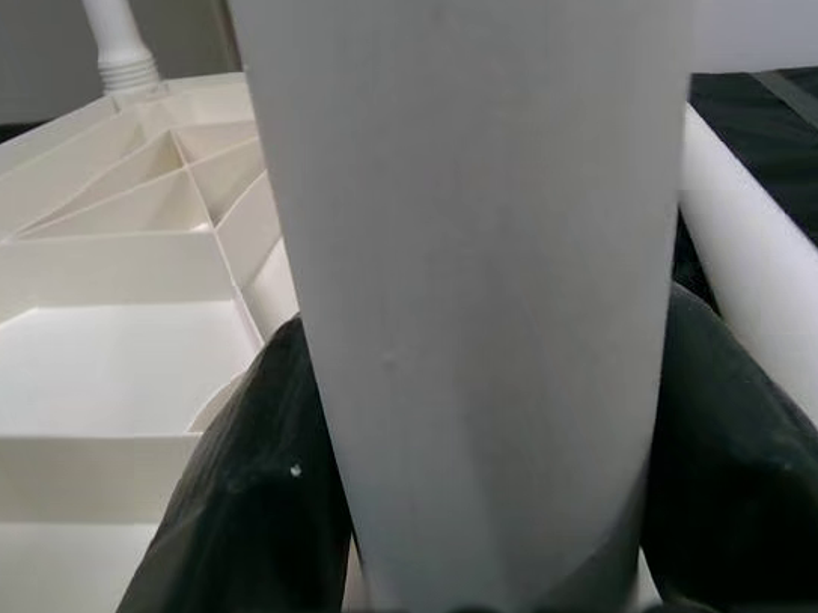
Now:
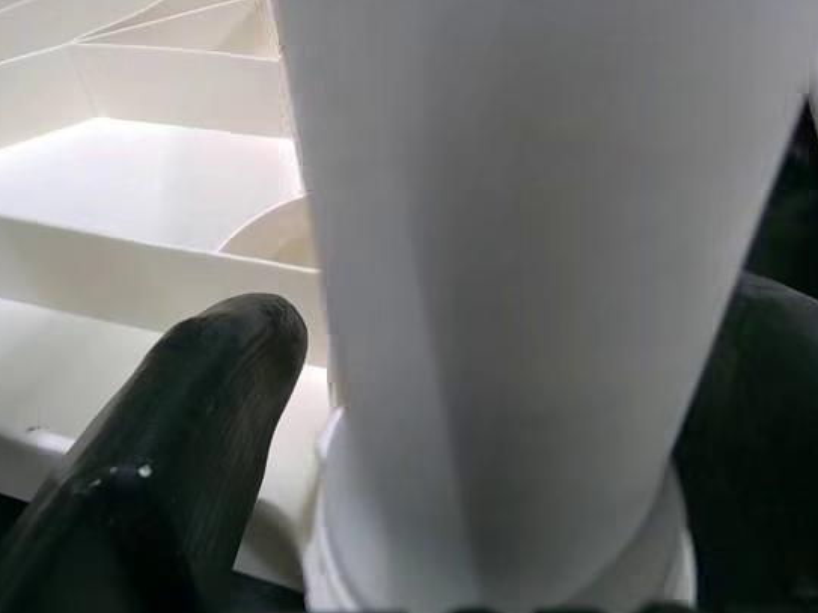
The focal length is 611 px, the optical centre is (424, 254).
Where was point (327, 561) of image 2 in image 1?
out of view
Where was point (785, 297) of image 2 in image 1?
on the gripper
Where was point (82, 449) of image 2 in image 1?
on the gripper
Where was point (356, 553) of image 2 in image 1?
out of view
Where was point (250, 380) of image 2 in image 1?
on the gripper
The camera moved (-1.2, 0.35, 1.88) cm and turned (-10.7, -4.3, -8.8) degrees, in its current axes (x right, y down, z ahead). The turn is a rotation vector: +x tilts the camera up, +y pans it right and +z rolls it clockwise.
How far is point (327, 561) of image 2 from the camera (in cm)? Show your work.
In image 1: out of view, so can't triangulate
Depth ≈ 8.0 cm
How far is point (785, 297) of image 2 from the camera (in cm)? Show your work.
In image 1: it moves with the camera, so can't triangulate
Depth ≈ 7.2 cm
